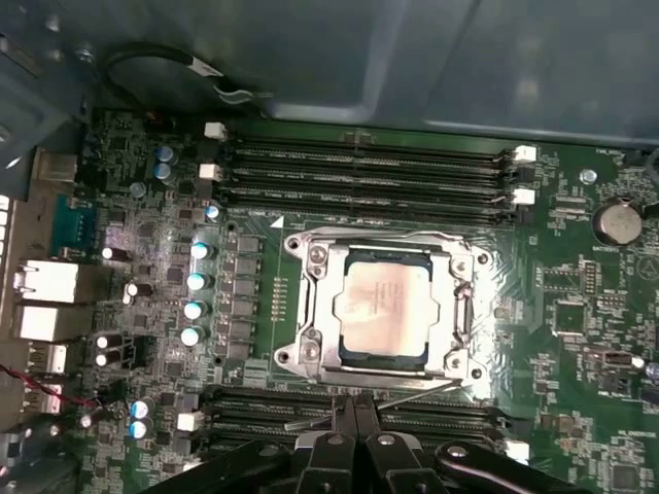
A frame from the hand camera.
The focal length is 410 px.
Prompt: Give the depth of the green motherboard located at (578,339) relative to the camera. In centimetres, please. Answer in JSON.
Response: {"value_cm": 20}

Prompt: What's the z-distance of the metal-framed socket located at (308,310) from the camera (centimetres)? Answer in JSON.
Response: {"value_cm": 20}

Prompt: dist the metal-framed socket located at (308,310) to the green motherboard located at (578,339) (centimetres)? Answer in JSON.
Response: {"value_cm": 13}

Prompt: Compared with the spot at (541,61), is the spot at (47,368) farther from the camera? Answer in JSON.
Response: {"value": true}

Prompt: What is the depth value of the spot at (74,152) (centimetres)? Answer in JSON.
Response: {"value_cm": 20}

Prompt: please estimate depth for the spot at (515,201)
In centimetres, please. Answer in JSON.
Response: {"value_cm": 19}

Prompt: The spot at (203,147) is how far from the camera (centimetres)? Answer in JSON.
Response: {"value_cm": 20}

